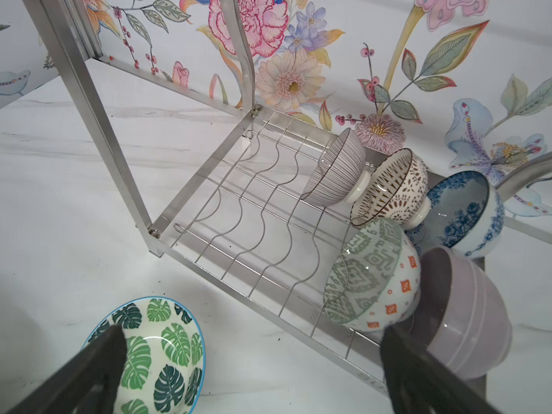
Relative to where the hand is now, is the lilac bowl near (469, 312) left or right?
right

Would the gripper still be short of the lilac bowl near (469, 312) after advancing 10 cm in the direction it points? Return a boolean.
False

